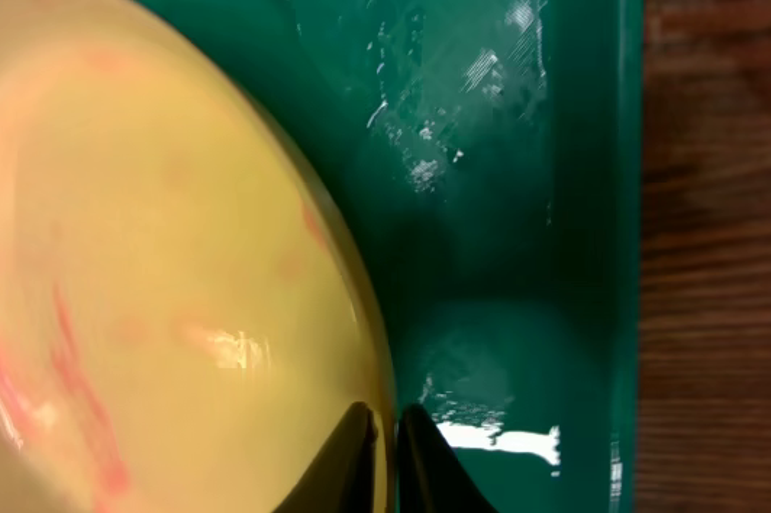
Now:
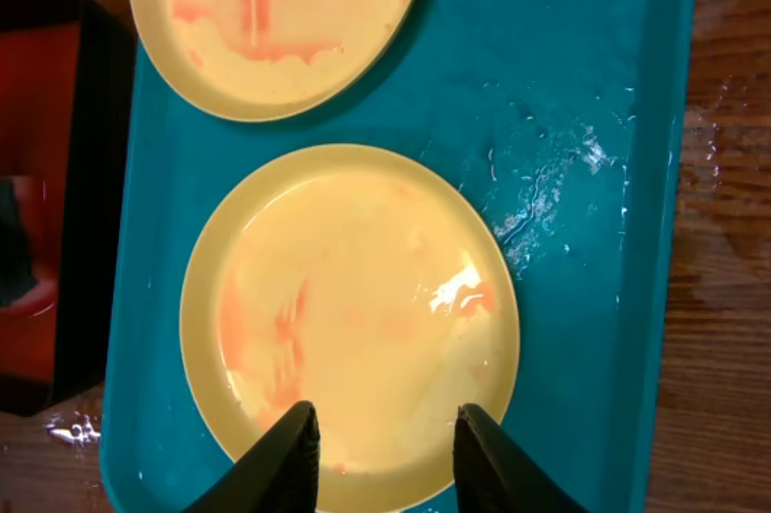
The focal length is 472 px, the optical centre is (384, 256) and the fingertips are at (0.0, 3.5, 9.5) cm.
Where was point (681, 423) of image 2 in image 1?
[679, 420]
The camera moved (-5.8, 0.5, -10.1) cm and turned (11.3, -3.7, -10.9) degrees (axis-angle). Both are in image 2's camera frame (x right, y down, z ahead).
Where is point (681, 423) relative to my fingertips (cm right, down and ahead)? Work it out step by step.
In image 1: (679, 420)
Lens distortion: small
Corrected for the turn = (679, 420) rotated by (-11.3, 3.7, 10.9) degrees = (707, 611)
Parallax in y = 611 - 423 = 188 px
Pixels from centre = 611 - 256 = 355 px
Depth = (focal length × move down - pixels from centre × move ahead) / parallax = (472 × 0.5 - 355 × (-10.1)) / 188 = (236 - (-3585.5)) / 188 = 3821.5 / 188 = 20.3 cm
Right of the camera ≈ 12.9 cm
Down from the camera ≈ 7.3 cm
From the fingertips = (right, down, depth) - fingertips = (12.9, 7.3, 20.3) - (0.0, 3.5, 9.5) = (12.9, 3.8, 10.8) cm
Would closing now pinch that exact spot? no
